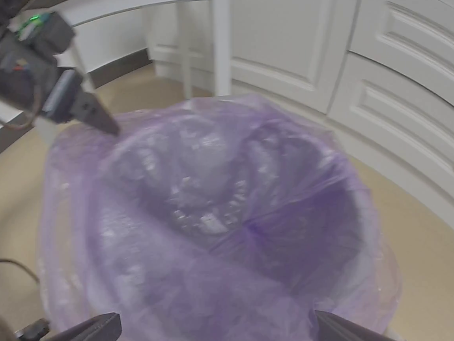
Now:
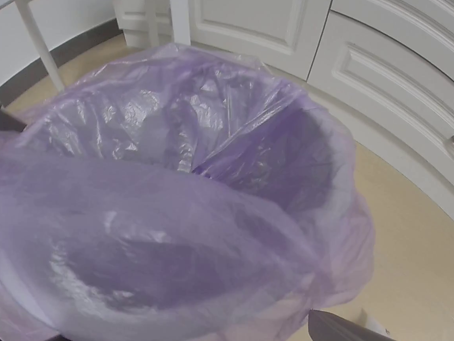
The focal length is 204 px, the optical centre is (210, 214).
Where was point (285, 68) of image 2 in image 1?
[307, 103]
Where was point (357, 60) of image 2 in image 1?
[373, 96]
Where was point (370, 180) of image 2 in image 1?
[386, 205]
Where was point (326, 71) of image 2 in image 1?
[344, 106]
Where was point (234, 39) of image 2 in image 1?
[261, 76]
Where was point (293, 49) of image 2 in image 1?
[314, 86]
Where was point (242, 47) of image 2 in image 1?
[268, 83]
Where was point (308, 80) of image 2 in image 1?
[328, 114]
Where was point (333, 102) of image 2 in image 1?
[351, 133]
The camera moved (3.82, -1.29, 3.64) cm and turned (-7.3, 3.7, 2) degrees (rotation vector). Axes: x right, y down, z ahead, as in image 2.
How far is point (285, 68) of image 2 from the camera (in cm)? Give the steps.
In image 1: (307, 103)
Lens distortion: too large to triangulate
Estimated depth ≈ 42.3 cm
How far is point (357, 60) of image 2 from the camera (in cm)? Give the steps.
In image 1: (373, 96)
Lens distortion: too large to triangulate
Estimated depth ≈ 29.7 cm
